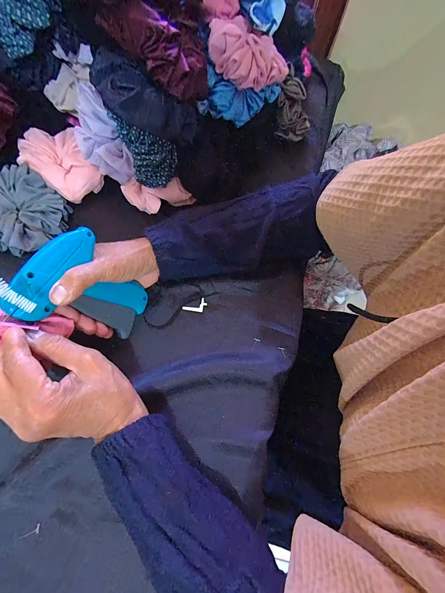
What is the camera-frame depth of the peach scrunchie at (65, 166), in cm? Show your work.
Edges: (26, 131), (101, 188)
Physical span across the line of sight ≈ 13.0 cm
Span in pixels = √((101 − 26)² + (188 − 131)²) = 94 px
Focal length ≈ 260 px
Depth = focal length × physical span ÷ span in pixels = 260 × 13.0 ÷ 94 = 36.0 cm
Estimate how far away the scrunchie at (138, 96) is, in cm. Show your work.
Edges: (91, 65), (194, 137)
Physical span across the line of sight ≈ 14.4 cm
Span in pixels = √((194 − 91)² + (137 − 65)²) = 126 px
Depth = focal length × physical span ÷ span in pixels = 260 × 14.4 ÷ 126 = 29.7 cm
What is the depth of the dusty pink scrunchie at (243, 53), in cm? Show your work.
Edges: (210, 23), (285, 77)
Physical span across the line of sight ≈ 10.8 cm
Span in pixels = √((285 − 210)² + (77 − 23)²) = 92 px
Depth = focal length × physical span ÷ span in pixels = 260 × 10.8 ÷ 92 = 30.5 cm
